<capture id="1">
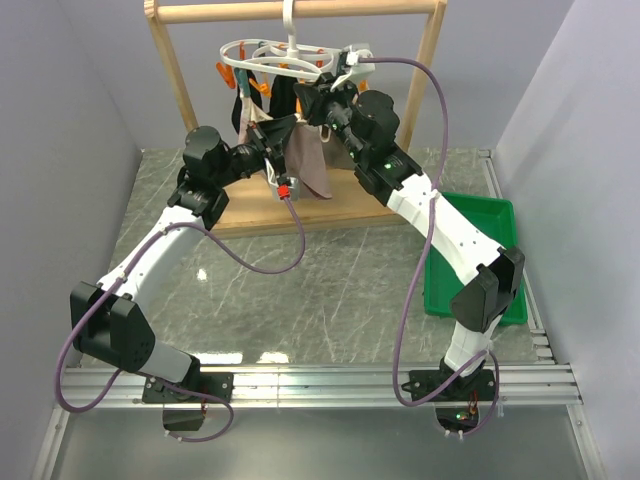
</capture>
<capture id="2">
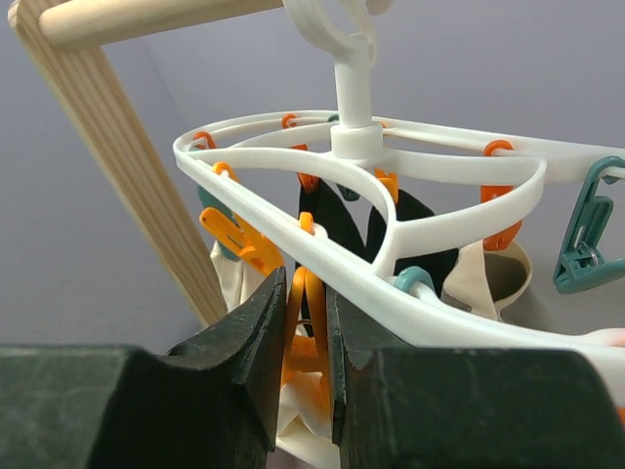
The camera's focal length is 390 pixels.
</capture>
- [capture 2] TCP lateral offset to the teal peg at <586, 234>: 14 cm to the right.
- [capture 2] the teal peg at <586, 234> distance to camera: 19 cm.
